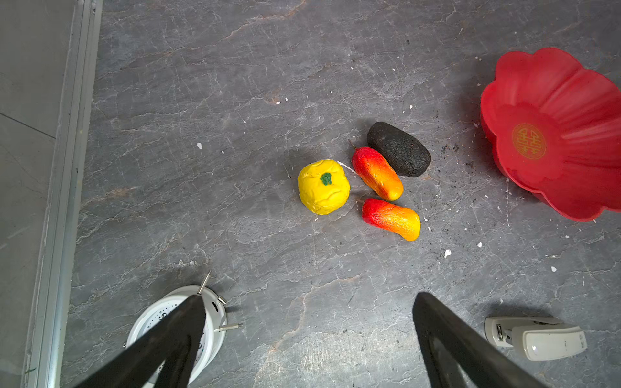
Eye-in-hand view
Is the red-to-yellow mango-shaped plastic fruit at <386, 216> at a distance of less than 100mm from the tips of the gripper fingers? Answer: no
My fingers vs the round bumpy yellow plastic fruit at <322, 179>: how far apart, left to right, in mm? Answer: right: 16
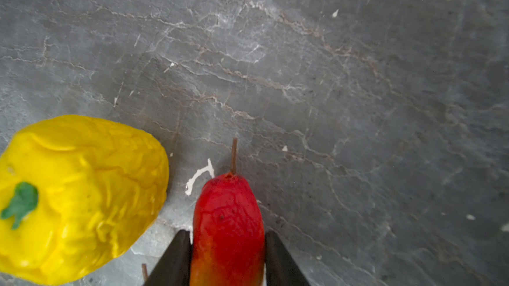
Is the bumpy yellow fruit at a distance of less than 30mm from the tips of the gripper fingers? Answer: no
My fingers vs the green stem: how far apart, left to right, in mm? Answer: left: 69
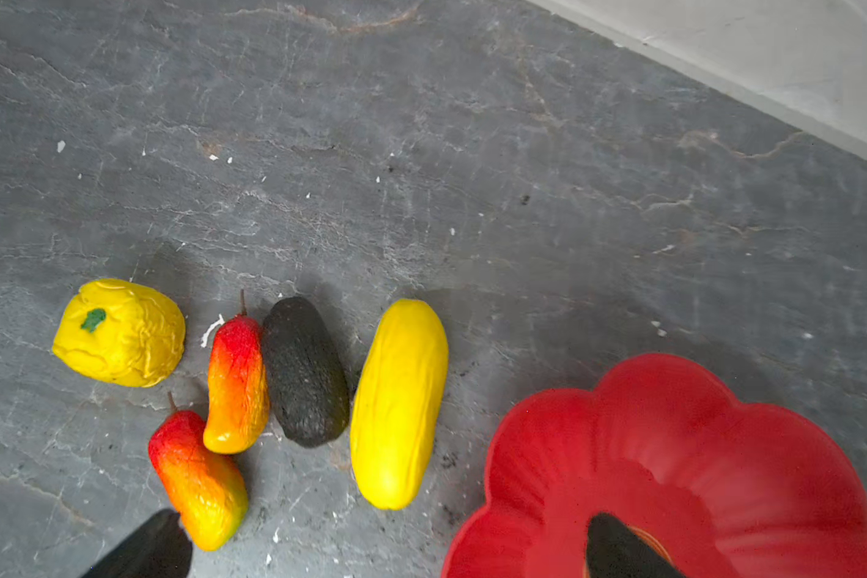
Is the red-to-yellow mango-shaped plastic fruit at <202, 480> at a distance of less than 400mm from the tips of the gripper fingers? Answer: yes
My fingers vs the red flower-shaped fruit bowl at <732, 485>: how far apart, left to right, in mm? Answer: right: 221
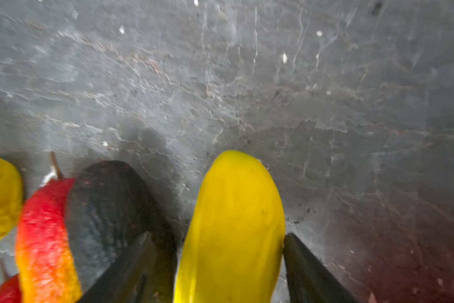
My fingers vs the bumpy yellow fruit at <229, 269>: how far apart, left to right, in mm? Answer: right: 4
